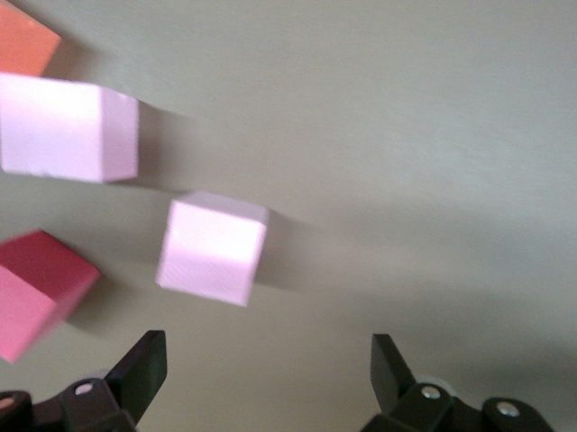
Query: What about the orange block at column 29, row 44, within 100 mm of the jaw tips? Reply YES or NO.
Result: NO
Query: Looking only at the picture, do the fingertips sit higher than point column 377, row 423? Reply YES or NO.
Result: YES
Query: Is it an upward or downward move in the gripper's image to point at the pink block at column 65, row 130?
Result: Up
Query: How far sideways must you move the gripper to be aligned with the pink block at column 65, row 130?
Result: 131 mm to the left
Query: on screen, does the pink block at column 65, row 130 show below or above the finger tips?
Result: Above
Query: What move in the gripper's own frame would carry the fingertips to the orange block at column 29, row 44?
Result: 172 mm to the left, 177 mm up, 93 mm forward
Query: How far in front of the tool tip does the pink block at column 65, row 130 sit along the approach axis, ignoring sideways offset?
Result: Approximately 61 mm
